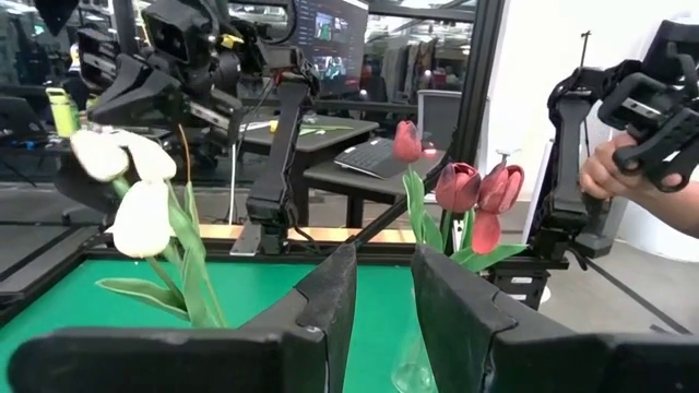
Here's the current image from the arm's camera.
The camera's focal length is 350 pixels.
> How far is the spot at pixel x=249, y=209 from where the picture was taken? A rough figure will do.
676mm
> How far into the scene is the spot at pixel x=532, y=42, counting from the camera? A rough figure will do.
3061mm
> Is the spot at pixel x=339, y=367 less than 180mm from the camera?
Yes
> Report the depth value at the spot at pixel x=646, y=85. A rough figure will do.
360mm
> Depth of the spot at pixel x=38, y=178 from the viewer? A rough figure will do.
3030mm
